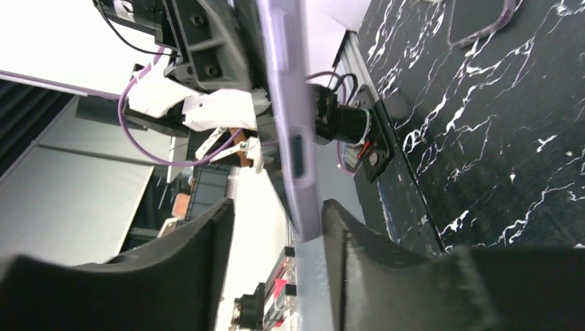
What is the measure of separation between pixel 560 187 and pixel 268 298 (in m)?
0.867

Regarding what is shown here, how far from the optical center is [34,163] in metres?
2.785

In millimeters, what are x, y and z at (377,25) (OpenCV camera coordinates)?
(160, -271, 561)

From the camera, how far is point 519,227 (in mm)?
231

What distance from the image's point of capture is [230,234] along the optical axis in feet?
0.453

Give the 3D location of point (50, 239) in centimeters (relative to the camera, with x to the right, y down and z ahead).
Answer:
(-199.6, 58.5, 243.5)

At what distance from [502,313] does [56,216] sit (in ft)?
10.771

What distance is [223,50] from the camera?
17.4 cm

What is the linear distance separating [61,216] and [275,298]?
2594 millimetres

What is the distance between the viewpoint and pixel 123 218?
105.35 inches

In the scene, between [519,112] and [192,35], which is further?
[519,112]

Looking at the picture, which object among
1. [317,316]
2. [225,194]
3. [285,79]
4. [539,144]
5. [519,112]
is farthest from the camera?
[225,194]

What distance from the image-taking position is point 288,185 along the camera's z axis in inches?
4.40

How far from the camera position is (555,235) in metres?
0.206

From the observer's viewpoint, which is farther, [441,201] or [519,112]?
[441,201]

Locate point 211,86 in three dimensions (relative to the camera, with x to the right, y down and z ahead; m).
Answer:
(-0.051, -0.051, 0.186)

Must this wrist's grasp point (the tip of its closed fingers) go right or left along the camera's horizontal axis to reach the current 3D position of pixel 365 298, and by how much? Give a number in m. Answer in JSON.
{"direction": "right", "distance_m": 0.023}

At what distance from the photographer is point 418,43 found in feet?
1.362

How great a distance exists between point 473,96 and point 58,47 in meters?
0.863

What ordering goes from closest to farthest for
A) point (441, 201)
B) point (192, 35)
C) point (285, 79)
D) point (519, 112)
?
point (285, 79) → point (192, 35) → point (519, 112) → point (441, 201)

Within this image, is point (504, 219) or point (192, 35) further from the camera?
point (504, 219)

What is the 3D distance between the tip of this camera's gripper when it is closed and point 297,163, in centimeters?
4.7

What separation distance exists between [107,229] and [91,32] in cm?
238.8

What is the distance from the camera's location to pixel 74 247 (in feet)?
8.019

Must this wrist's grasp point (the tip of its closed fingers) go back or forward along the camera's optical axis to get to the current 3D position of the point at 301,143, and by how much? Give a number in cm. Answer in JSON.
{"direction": "back", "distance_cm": 4.6}

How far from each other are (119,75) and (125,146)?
2.684 meters

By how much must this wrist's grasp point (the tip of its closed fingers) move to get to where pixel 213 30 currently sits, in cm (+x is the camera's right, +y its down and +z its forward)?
(-3.9, -9.9, 2.6)
